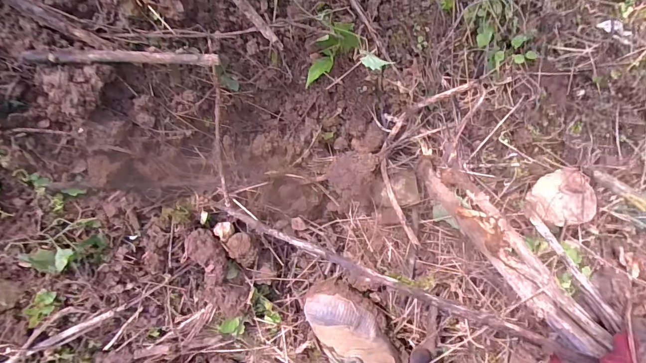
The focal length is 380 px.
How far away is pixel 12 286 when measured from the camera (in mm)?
418

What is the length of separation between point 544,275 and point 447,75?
282 millimetres

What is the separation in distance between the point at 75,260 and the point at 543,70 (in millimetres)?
610

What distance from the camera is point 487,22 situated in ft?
1.463

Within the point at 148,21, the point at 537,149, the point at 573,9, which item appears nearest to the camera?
the point at 148,21

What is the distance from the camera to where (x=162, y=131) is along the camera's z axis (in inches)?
16.26

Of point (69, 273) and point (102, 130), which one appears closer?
point (102, 130)

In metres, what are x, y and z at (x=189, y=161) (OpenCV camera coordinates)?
(-0.152, -0.023, 0.432)

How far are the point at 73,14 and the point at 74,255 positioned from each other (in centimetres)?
24.5

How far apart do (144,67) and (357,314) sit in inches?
15.00

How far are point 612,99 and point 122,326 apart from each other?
72.7cm

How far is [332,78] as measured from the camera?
0.464 metres

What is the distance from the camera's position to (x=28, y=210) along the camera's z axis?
0.409 meters

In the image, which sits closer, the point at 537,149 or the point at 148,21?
the point at 148,21

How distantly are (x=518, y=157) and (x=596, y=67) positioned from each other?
5.86 inches

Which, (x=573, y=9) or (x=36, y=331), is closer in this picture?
(x=36, y=331)

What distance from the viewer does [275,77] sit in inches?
17.53

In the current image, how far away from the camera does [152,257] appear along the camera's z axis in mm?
424

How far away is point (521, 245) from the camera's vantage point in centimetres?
28.3

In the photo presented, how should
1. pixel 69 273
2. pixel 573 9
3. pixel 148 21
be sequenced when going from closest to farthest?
pixel 148 21, pixel 69 273, pixel 573 9

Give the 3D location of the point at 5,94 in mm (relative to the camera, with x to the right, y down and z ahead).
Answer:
(-297, -81, 354)

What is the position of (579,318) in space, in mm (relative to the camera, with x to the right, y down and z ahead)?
(166, 89, 244)

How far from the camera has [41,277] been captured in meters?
0.419
